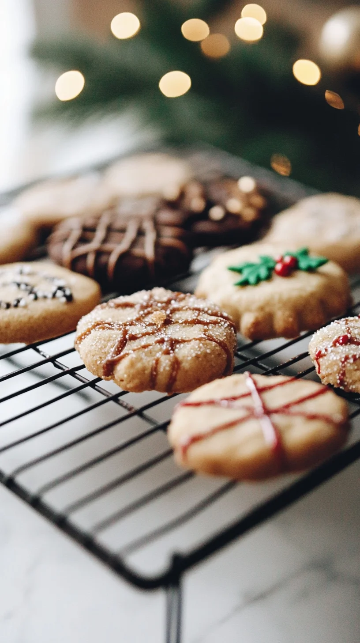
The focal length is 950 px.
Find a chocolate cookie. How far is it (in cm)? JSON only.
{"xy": [123, 245], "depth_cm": 43.6}
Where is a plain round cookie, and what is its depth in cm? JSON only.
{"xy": [258, 427], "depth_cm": 31.8}
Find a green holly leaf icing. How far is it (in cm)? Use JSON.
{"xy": [270, 264], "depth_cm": 41.4}
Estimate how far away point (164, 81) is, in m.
0.475
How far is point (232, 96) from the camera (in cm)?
47.4
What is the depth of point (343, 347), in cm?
36.0
